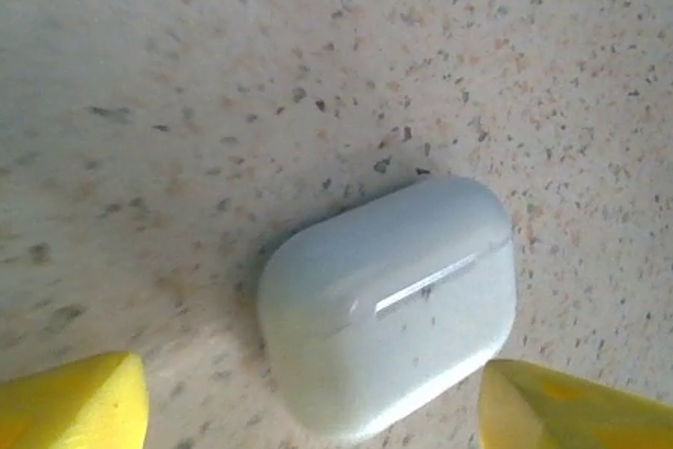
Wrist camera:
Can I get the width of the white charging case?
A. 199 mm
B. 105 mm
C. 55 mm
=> C
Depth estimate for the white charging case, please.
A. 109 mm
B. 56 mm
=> A
